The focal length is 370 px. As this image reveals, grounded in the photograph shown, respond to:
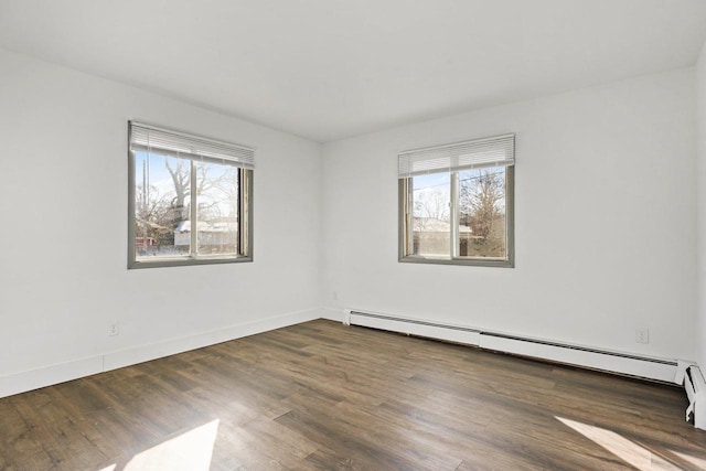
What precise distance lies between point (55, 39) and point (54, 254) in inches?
63.1

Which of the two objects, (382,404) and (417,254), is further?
(417,254)

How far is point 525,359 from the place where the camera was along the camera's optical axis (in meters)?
3.64

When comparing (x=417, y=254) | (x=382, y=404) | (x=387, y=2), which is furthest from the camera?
(x=417, y=254)

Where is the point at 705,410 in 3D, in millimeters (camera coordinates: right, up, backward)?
(2146, -1068, -2275)

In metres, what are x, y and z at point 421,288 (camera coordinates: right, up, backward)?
(0.83, -0.64, -4.50)

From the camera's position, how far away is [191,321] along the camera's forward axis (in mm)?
3926

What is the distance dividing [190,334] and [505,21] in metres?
3.90

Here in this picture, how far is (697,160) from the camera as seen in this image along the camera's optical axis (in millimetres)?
2898

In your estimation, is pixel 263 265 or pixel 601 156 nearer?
pixel 601 156

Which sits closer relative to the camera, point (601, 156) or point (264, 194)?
point (601, 156)

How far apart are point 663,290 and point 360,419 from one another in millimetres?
2693

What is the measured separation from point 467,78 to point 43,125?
3476mm

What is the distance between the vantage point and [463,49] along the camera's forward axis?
8.96ft

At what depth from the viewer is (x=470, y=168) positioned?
13.4 ft

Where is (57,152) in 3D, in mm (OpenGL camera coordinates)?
(-2383, 668, -3018)

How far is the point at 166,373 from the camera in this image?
3.22 m

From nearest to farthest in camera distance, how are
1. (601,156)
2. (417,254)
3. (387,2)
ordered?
(387,2), (601,156), (417,254)

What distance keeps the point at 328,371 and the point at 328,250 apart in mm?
2350

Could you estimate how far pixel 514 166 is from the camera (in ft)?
12.6

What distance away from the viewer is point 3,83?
9.02 feet

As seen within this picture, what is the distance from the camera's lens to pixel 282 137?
494 cm

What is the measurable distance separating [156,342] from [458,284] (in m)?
3.19
